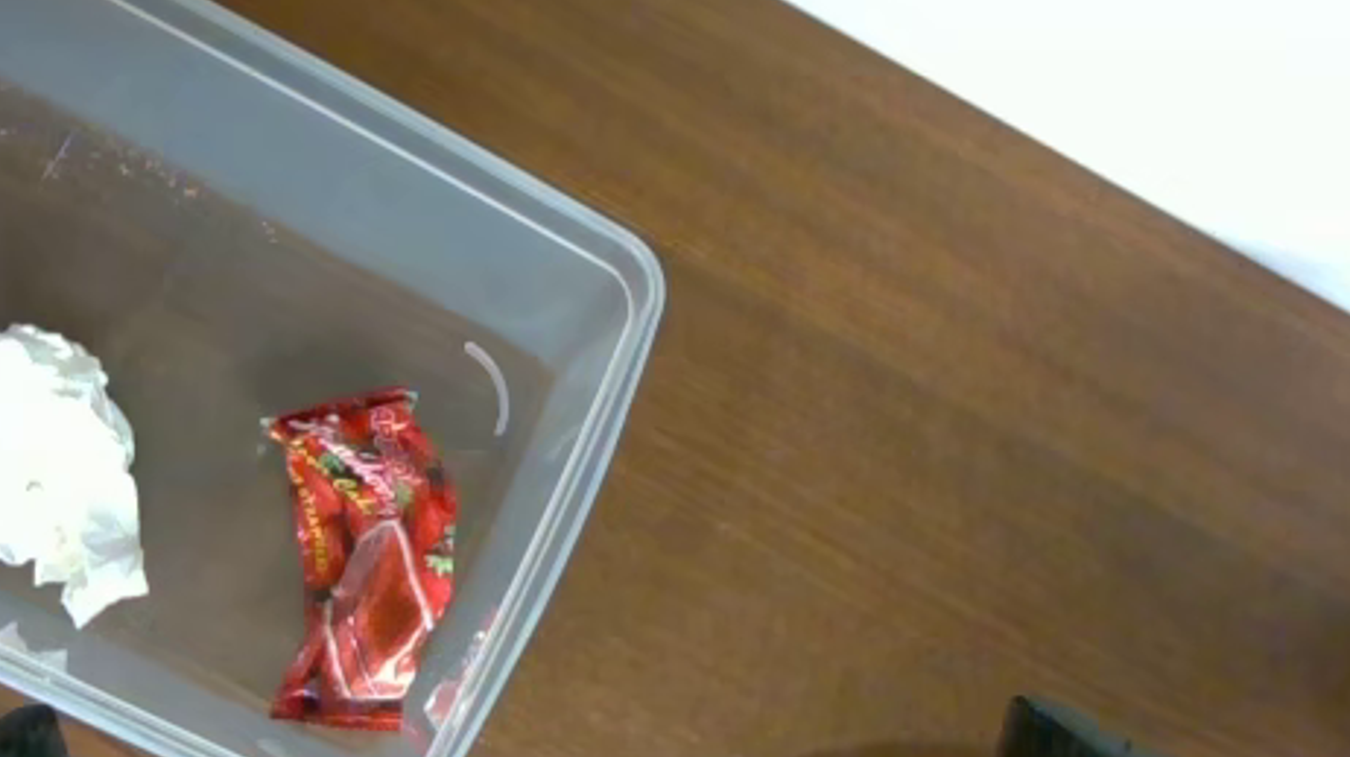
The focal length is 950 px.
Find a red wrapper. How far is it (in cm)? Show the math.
Position in the image: (372, 489)
Endpoints: (363, 396), (366, 729)
Size in the image = √((366 - 363)² + (729 - 396)²) = 333 px
Physical size ≈ 11.0 cm
Distance from the camera = focal length · physical size / size in the image = 950 · 11.0 / 333 = 31.4 cm
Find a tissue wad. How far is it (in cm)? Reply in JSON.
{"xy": [7, 483], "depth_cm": 29.4}
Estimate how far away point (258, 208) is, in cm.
36.5
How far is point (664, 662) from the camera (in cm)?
35.9
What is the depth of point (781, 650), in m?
0.370
